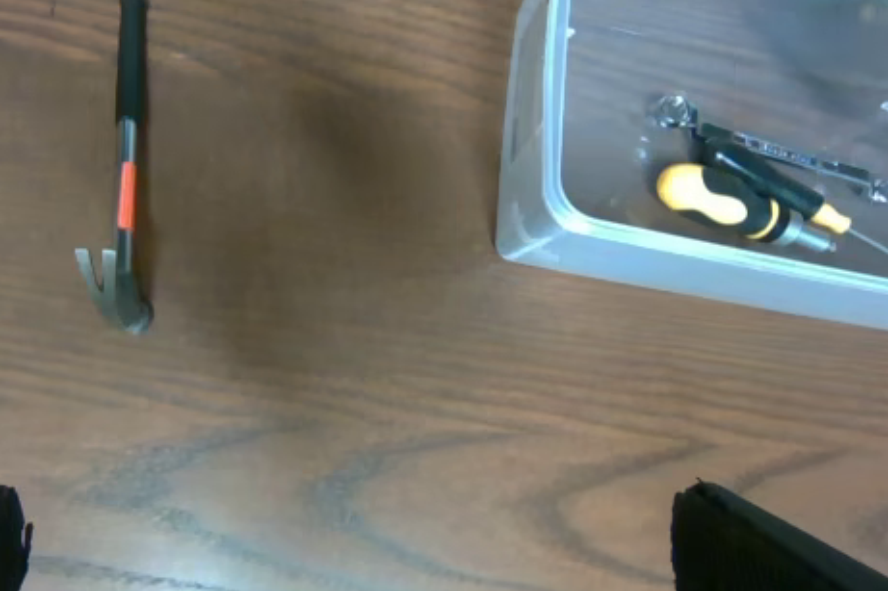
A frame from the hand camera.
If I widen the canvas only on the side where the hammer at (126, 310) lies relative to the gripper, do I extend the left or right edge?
Left.
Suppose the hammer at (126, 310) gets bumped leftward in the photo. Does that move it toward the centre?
No.
